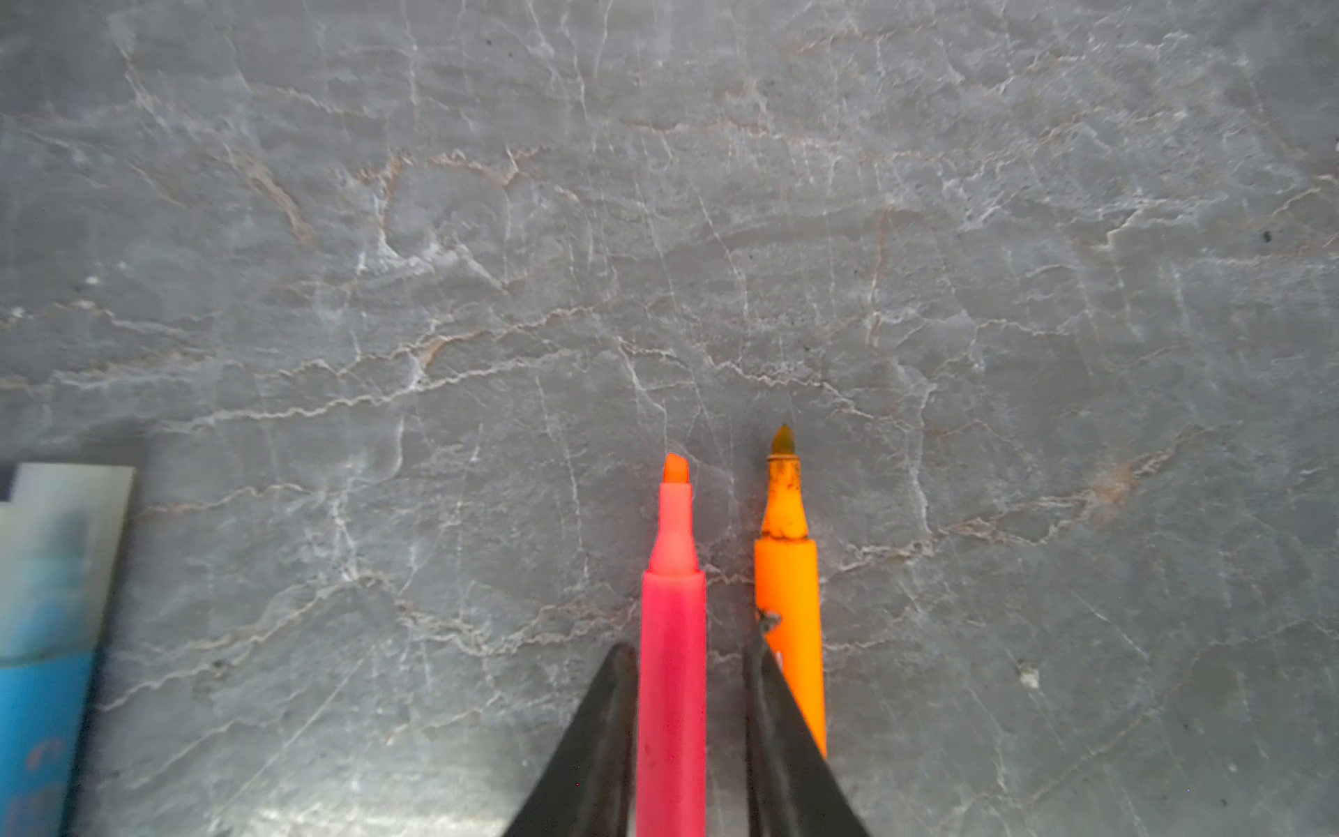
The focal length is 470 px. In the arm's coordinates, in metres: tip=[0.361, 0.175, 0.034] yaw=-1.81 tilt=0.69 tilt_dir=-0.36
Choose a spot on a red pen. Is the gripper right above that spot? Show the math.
Red pen: at (671, 687)
Going straight down, the gripper lands at: (681, 668)
Offset right in the picture ≈ -0.002 m
Offset up in the picture ≈ -0.004 m
Picture right, in the arm's axes = (cos(yaw), sin(yaw)) = (cos(-1.81), sin(-1.81)) = (-0.237, -0.972)
Picture up, in the arm's axes = (-sin(yaw), cos(yaw)) = (0.972, -0.237)
Move = offset right × picture right + offset up × picture up = -0.002 × (-0.237, -0.972) + (-0.004) × (0.972, -0.237) = (-0.003, 0.003) m
Goal = tip + move = (0.361, 0.175) + (-0.003, 0.003) = (0.358, 0.178) m
Length of the move = √((-0.003)² + 0.003²) = 0.004 m
Lined up (within 0.02 m)? 0.004 < 0.02, so yes
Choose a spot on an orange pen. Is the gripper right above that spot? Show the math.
Orange pen: at (783, 550)
Going straight down, the gripper lands at: (681, 668)
Offset right in the picture ≈ 0.024 m
Offset up in the picture ≈ 0.022 m
Picture right, in the arm's axes = (cos(yaw), sin(yaw)) = (cos(-1.81), sin(-1.81)) = (-0.237, -0.972)
Picture up, in the arm's axes = (-sin(yaw), cos(yaw)) = (0.972, -0.237)
Move = offset right × picture right + offset up × picture up = 0.024 × (-0.237, -0.972) + 0.022 × (0.972, -0.237) = (0.016, -0.029) m
Goal = tip + move = (0.361, 0.175) + (0.016, -0.029) = (0.377, 0.146) m
Length of the move = √(0.016² + (-0.029)²) = 0.033 m
Lined up (within 0.02 m)? 0.033 ≥ 0.02, so no
